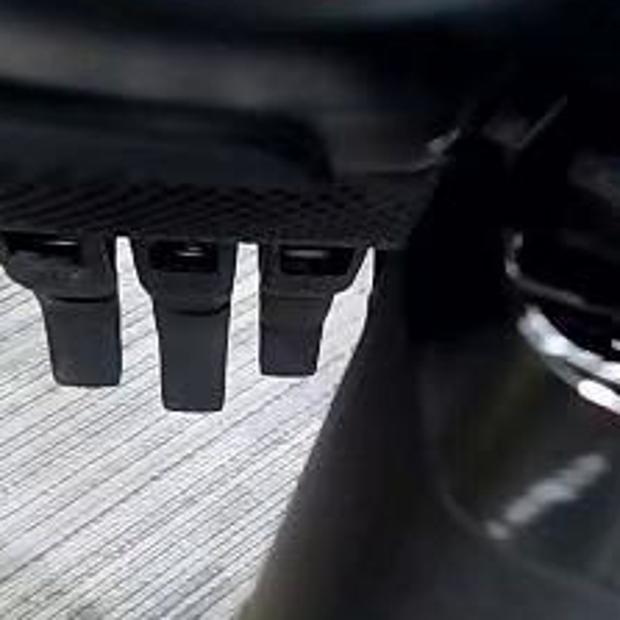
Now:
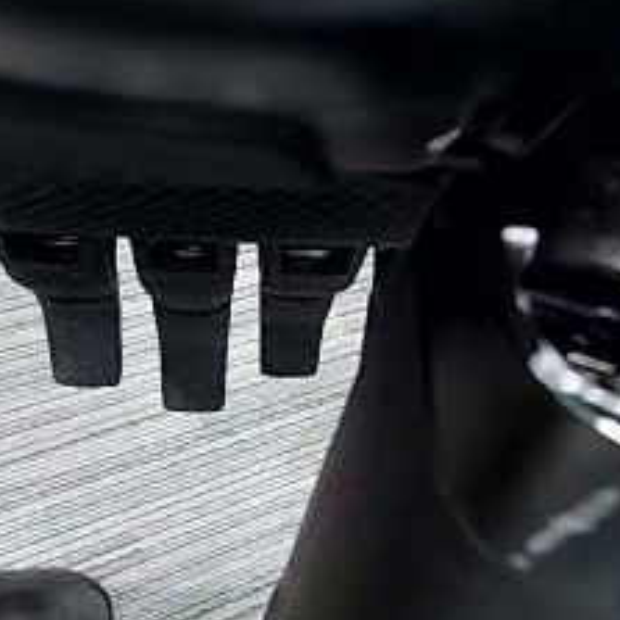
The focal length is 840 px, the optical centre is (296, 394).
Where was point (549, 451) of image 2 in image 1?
on the gripper
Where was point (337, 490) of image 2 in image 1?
on the gripper
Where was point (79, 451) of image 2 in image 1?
[138, 498]
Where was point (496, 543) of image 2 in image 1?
on the gripper
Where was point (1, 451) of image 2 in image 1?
[64, 518]
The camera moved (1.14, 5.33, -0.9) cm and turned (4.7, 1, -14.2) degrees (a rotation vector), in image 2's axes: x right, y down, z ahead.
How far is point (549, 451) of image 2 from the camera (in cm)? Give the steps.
Match in image 1: it moves with the camera, so can't triangulate
Depth: about 6.7 cm
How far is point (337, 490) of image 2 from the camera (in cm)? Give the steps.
Match in image 1: it moves with the camera, so can't triangulate
Depth: about 8.8 cm
